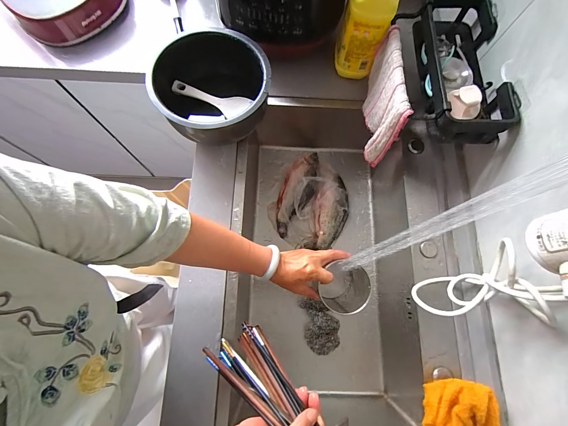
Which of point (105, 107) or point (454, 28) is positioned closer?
point (454, 28)

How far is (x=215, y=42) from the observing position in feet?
1.892

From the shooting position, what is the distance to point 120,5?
0.733 metres

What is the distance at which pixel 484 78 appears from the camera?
53.7 cm

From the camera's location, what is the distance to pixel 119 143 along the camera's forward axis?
3.554ft

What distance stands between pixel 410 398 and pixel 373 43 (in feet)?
2.657

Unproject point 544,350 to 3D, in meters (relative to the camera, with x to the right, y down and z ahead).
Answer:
(0.376, 0.198, 0.400)

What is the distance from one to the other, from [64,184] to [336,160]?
703 mm

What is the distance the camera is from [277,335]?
2.335 feet

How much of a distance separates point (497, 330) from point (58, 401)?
0.624 m

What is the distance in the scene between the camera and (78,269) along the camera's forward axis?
269mm

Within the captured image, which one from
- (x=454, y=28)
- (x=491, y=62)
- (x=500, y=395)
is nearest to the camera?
(x=500, y=395)

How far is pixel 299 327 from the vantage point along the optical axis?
71.0cm

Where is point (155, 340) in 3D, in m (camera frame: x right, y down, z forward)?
(-0.301, 0.300, 0.651)

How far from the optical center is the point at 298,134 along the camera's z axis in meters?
0.838

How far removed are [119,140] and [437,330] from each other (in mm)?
1184

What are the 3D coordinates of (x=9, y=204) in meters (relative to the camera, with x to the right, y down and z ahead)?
(-0.212, -0.006, 0.214)

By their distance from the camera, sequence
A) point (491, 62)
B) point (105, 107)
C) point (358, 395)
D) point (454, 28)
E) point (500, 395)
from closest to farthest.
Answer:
1. point (500, 395)
2. point (491, 62)
3. point (454, 28)
4. point (358, 395)
5. point (105, 107)

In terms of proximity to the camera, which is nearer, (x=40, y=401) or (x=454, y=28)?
(x=40, y=401)

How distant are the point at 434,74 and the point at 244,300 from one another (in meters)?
0.648

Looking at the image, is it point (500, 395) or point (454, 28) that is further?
point (454, 28)

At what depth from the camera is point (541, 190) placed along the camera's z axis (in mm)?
436

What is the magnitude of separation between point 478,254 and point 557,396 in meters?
0.237
